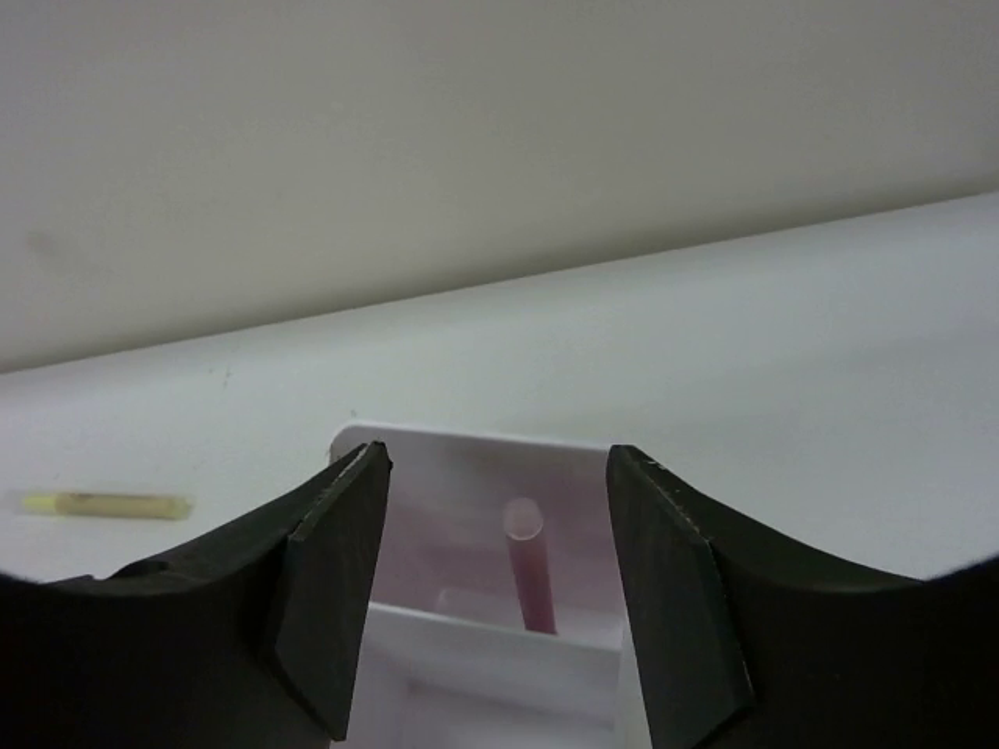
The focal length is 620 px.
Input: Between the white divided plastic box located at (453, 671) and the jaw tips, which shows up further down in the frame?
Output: the white divided plastic box located at (453, 671)
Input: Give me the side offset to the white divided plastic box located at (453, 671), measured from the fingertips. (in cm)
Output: 1.4 cm left
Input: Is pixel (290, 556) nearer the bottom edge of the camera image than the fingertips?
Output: yes
